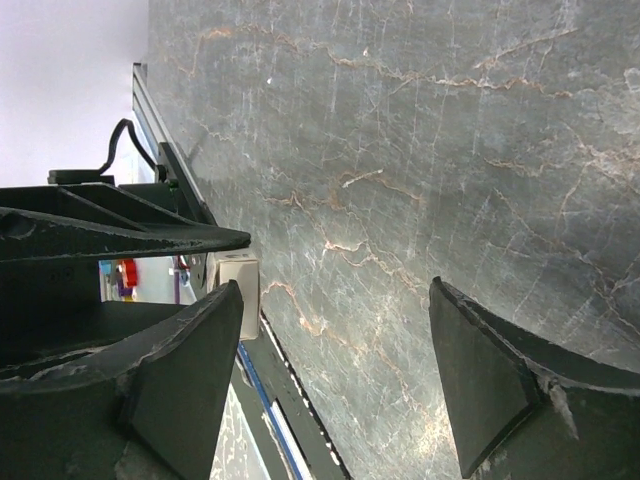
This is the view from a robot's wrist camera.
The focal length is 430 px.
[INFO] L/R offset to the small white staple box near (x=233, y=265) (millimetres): left: 36
